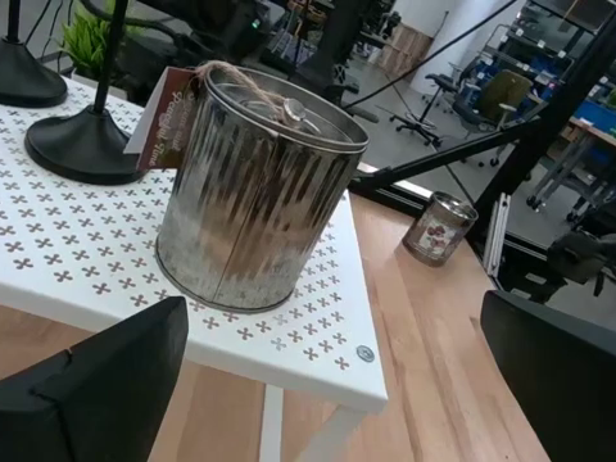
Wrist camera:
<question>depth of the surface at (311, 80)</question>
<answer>Roughly 65.6 centimeters.</answer>
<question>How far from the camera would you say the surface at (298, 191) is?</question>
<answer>16.3 centimeters.</answer>
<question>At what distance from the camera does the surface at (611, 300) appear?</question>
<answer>The surface at (611, 300) sits about 325.4 centimeters away.</answer>
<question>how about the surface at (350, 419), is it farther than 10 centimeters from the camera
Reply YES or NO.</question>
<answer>YES</answer>
